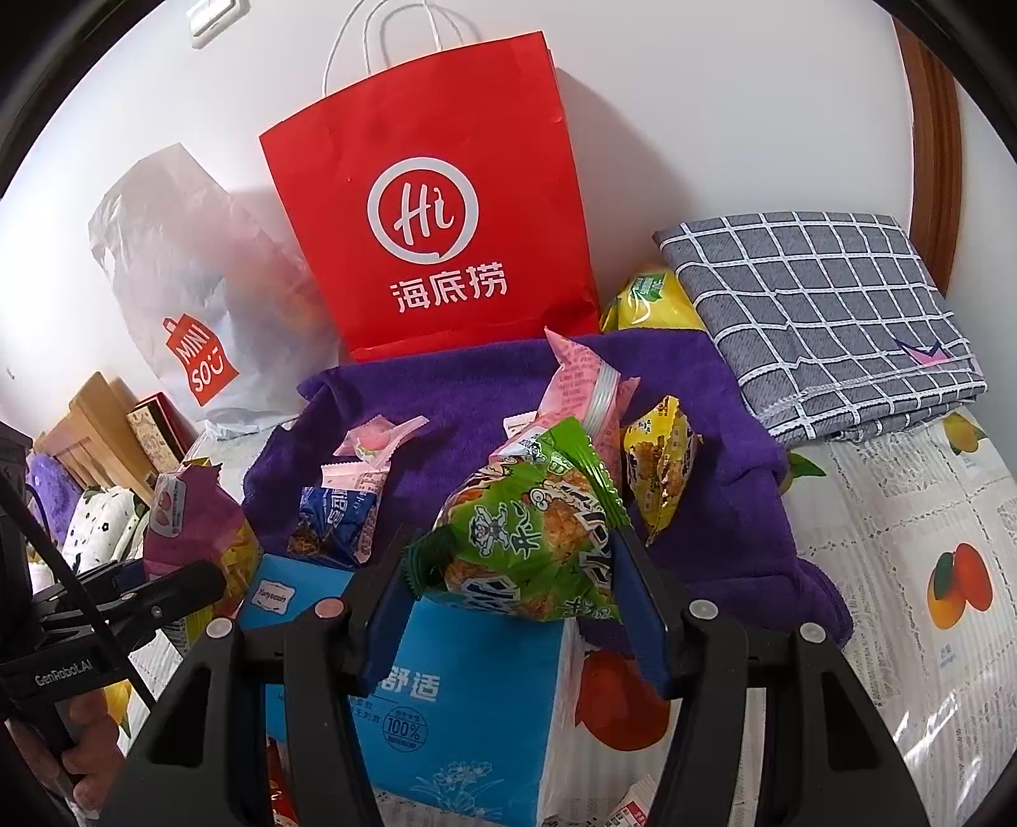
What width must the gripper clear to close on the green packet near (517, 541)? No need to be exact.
5 centimeters.

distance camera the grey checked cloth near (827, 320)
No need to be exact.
24 centimeters.

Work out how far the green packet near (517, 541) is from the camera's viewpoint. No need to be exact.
11 centimeters.

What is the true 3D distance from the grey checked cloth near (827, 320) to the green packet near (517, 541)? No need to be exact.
32 centimeters.

